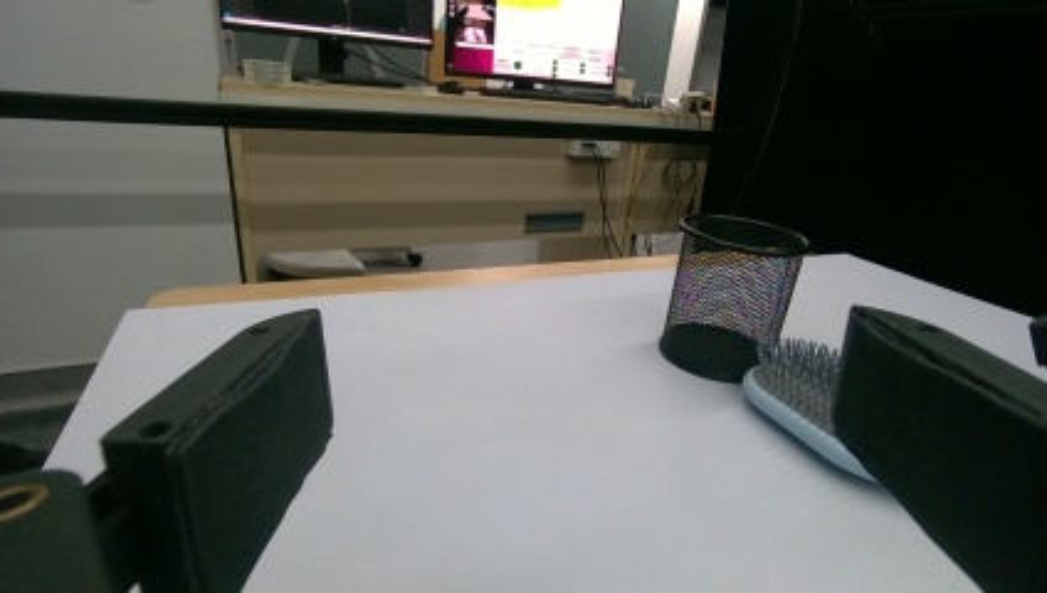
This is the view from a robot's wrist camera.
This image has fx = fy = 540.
Q1. Starting at the cup @ [744, 253] and applying the offset to the monitor @ [524, 43] twice, on which side of the monitor @ [524, 43] do you land, left or right? Answer in JSON.
A1. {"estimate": "left"}

Q2. If you nudge a selection box from the brush @ [791, 384] to the monitor @ [524, 43] on this image using arrow keys, do you press left or right? Answer in JSON.
A2. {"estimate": "left"}

Q3. Is the brush @ [791, 384]'s pixel x-coordinate greater than half the image width? Answer in JSON.
A3. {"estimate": "yes"}

Q4. In a depth map from this camera where larger values mean farther, would the brush @ [791, 384] have a smaller value than the monitor @ [524, 43]? Answer in JSON.
A4. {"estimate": "yes"}

Q5. Would the cup @ [744, 253] have a bigger row number than the monitor @ [524, 43] in an image array where row 0 is the top? Answer in JSON.
A5. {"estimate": "yes"}

Q6. If a lamp at the camera lit two equally pale objects, which would get less light, the cup @ [744, 253] or the monitor @ [524, 43]? Answer in JSON.
A6. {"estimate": "the monitor"}

